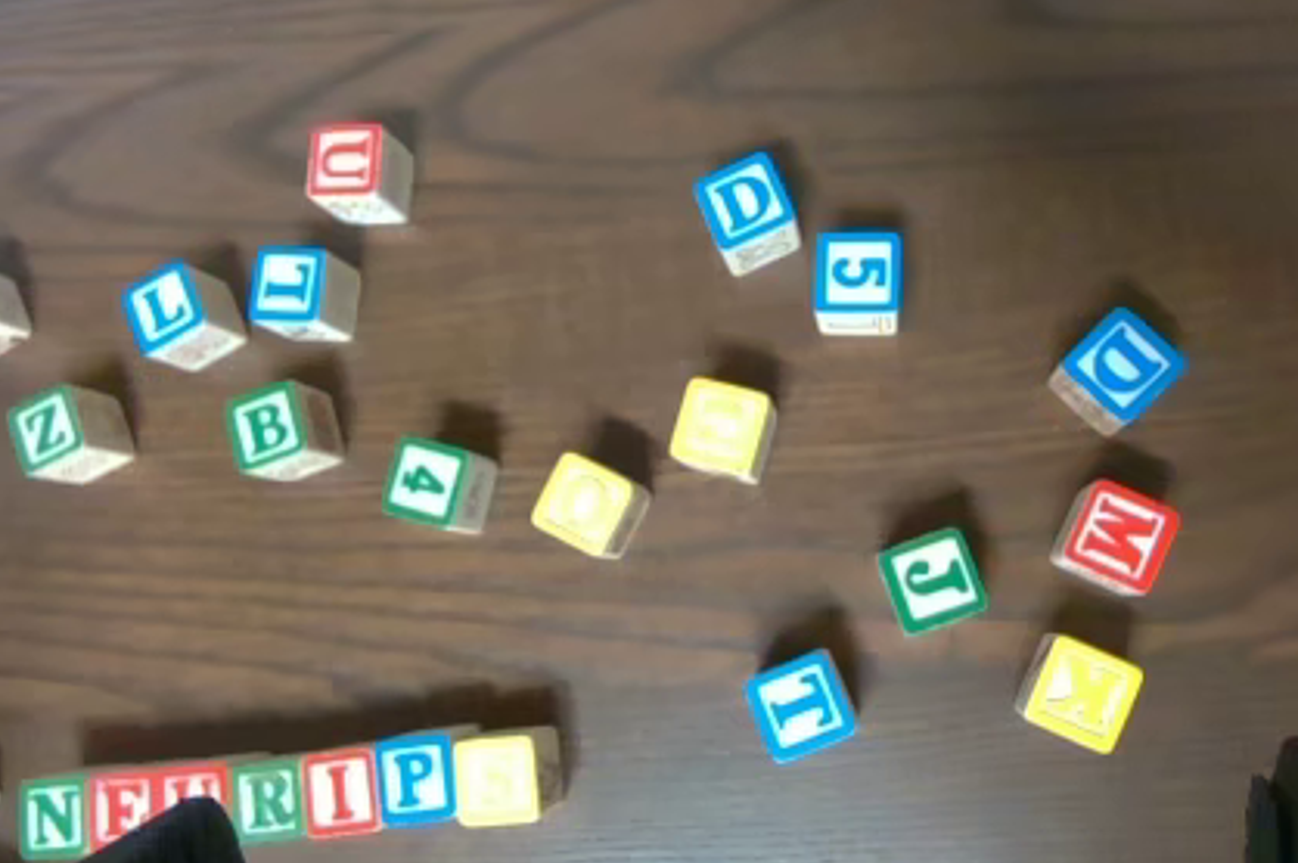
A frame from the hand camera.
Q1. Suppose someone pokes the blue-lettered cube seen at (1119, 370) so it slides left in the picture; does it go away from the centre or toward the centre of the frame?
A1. toward the centre

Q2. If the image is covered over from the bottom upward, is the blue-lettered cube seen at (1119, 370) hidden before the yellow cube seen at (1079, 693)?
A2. no

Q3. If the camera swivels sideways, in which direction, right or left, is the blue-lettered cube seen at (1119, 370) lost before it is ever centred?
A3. left

